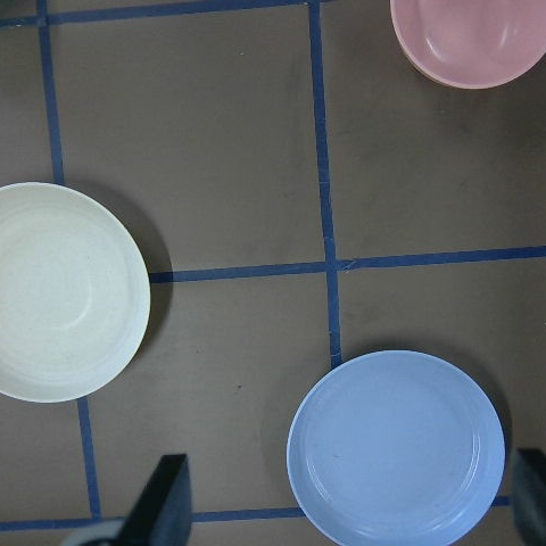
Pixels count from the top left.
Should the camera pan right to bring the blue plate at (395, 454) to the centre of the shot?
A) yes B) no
A
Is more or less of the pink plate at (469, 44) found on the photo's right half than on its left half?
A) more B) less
A
